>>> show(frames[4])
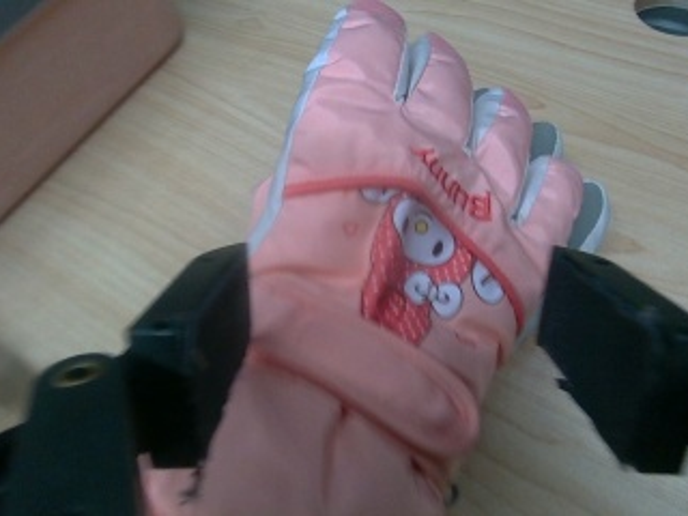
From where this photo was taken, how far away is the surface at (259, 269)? Looks like 0.126 m.
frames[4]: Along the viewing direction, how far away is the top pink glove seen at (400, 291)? It's roughly 0.132 m from the lens.
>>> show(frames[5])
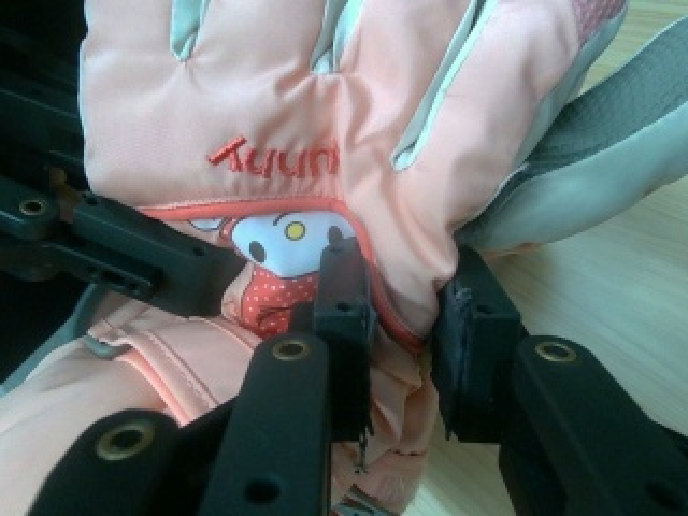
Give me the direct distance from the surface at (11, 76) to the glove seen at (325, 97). It's about 0.102 m.
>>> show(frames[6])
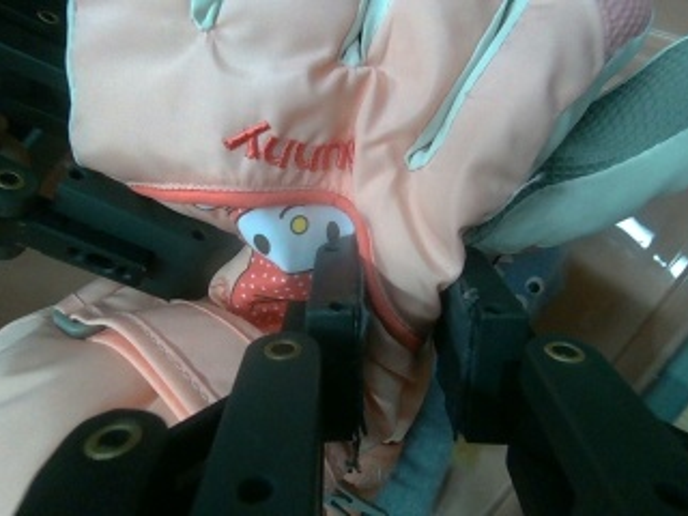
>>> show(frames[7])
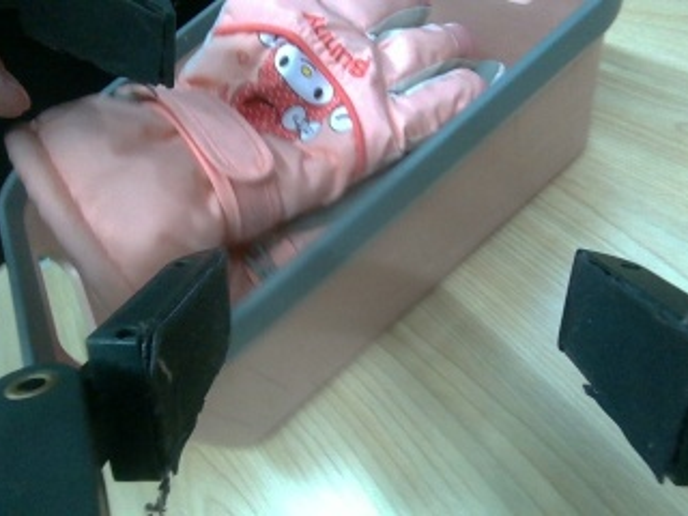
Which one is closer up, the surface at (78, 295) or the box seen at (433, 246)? Looks like the box seen at (433, 246).
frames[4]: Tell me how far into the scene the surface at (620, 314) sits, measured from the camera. Somewhere near 0.072 m.
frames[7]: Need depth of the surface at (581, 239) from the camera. Around 0.208 m.
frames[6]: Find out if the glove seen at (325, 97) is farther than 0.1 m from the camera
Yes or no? No
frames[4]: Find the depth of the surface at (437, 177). Looks like 0.136 m.
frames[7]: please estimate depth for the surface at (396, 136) 0.180 m, roughly.
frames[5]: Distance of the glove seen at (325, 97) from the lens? That's 0.087 m.
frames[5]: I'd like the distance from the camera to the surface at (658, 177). Around 0.081 m.
